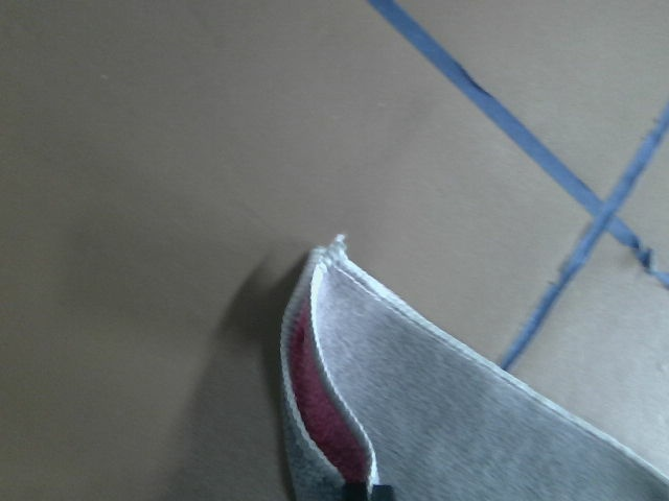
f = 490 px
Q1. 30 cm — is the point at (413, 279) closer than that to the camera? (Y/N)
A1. Y.

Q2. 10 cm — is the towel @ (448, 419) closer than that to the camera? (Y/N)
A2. N.

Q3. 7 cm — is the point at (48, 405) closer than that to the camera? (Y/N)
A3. N.

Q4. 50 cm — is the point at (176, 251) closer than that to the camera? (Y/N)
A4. Y.

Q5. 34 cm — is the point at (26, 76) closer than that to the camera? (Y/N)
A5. Y.

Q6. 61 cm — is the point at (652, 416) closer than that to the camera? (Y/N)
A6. Y.

